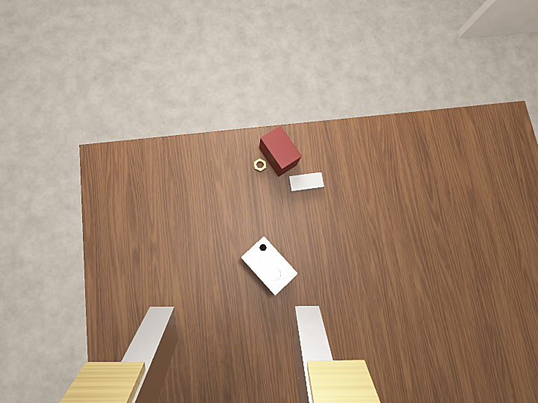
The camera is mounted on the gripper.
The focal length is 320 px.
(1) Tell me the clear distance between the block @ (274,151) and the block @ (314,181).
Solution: 1.2 centimeters
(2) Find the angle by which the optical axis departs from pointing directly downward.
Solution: 11°
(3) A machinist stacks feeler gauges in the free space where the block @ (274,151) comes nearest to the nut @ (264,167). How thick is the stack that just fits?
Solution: 0.6 centimeters
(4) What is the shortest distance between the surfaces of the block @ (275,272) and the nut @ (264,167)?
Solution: 11.4 centimeters
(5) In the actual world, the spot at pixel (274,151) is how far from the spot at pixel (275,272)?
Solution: 18.8 centimeters
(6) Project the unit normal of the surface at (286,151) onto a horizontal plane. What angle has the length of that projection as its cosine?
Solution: 90°
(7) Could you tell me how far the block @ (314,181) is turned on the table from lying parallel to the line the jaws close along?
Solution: 9°
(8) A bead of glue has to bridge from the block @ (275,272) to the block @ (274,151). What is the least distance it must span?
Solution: 11.1 centimeters
